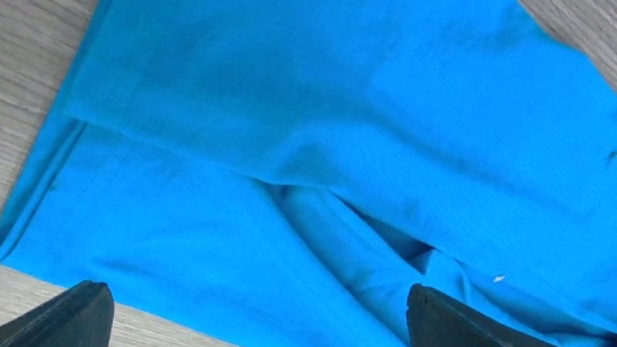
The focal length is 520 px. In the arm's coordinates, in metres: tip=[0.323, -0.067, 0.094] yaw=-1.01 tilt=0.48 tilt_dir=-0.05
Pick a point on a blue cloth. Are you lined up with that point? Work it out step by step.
Blue cloth: at (311, 117)
Spot straight below the gripper: (205, 188)
Error right in the picture ≈ 0.041 m
Error up in the picture ≈ 0.031 m
Picture right, in the arm's axes = (cos(yaw), sin(yaw)) = (cos(-1.01), sin(-1.01)) = (0.532, -0.847)
Picture up, in the arm's axes = (-sin(yaw), cos(yaw)) = (0.847, 0.532)
Move = error right * picture right + error up * picture up = 0.041 * (0.532, -0.847) + 0.031 * (0.847, 0.532) = (0.048, -0.018) m
Target = tip + move = (0.323, -0.067) + (0.048, -0.018) = (0.371, -0.085) m
Distance to move = sqrt(0.048^2 + (-0.018)^2) = 0.051 m
Lined up (within 0.02 m)? 0.051 >= 0.02, so no
